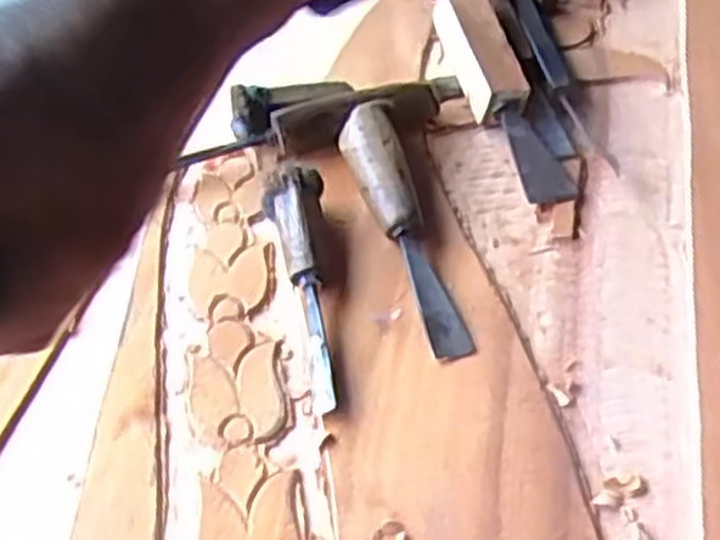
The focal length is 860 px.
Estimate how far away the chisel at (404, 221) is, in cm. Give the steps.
Opposite edges: (354, 107), (452, 360)
Physical size ≈ 17.6 cm
Apparent size = √((452 - 354)² + (360 - 107)²) = 271 px
Distance = focal length × physical size / apparent size = 860 × 17.6 / 271 = 55.9 cm
